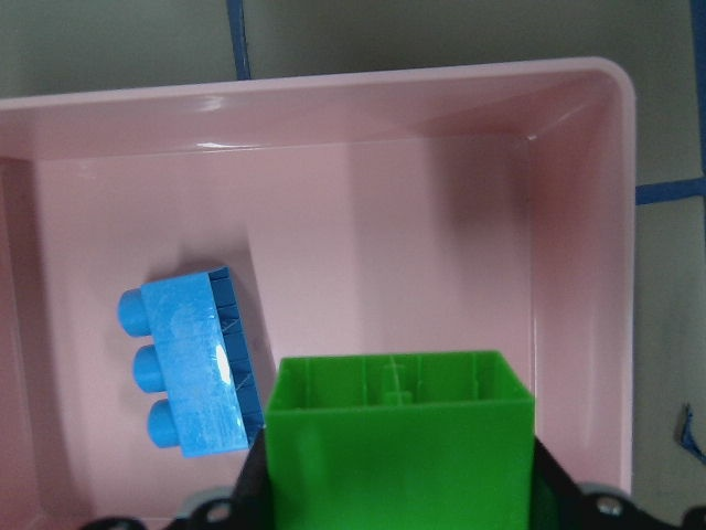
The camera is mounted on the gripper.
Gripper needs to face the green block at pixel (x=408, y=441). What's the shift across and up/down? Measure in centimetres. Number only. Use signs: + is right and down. 0, -2
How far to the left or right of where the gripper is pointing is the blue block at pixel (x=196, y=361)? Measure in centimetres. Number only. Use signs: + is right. -9
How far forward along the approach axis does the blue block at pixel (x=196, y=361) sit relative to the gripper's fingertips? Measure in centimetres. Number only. 10
